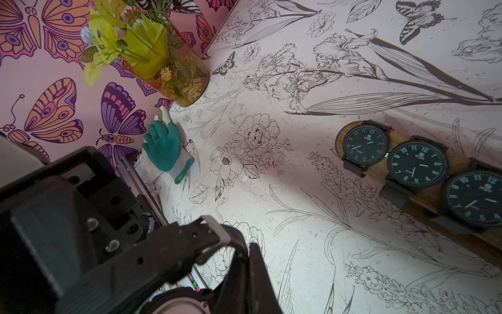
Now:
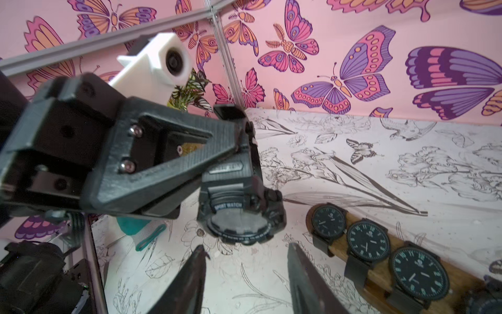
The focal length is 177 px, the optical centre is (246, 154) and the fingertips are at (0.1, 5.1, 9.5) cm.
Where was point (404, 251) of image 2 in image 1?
[467, 175]
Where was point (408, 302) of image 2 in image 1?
[456, 225]
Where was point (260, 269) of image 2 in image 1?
[288, 188]
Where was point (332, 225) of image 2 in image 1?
[369, 149]
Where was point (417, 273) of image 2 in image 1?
[480, 199]
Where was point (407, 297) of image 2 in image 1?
[457, 222]
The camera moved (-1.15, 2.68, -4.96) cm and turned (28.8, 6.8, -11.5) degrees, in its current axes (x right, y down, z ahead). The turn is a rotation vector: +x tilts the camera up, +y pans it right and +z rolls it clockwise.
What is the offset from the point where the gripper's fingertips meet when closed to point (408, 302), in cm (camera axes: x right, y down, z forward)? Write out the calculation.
Same point in image 1: (456, 225)
Lens distortion: small
Corrected for the turn = (456, 225) rotated by (-28.8, -6.8, 11.5) degrees = (465, 407)
Shift in y = 407 − 302 = 105 px
Pixels from centre = 407 − 154 = 253 px
Depth = (focal length × move down − pixels from centre × move ahead) ÷ shift = (177 × 2.68 − 253 × (-4.96)) ÷ 105 = (474.36 − (-1254.88)) ÷ 105 = 1729.24 ÷ 105 = 16.5 cm
Right of the camera ≈ 15.1 cm
Down from the camera ≈ 13.0 cm
Offset = (right, down, depth) − fingertips = (15.1, 13.0, 16.5) − (0.1, 5.1, 9.5) = (15.0, 7.9, 7.0) cm
Would the fingertips close on that exact spot? no
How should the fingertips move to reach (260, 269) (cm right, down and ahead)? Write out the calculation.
Same point in image 1: (288, 188)
Lens distortion: small, but non-square pixels can throw off triangulation
Depth by eye ≈ 28.8 cm
Right of the camera ≈ 2.3 cm
Down from the camera ≈ 17.6 cm
Offset = (right, down, depth) − fingertips = (2.3, 17.6, 28.8) − (0.1, 5.1, 9.5) = (2.2, 12.5, 19.3) cm
Would the fingertips close on that exact spot? no
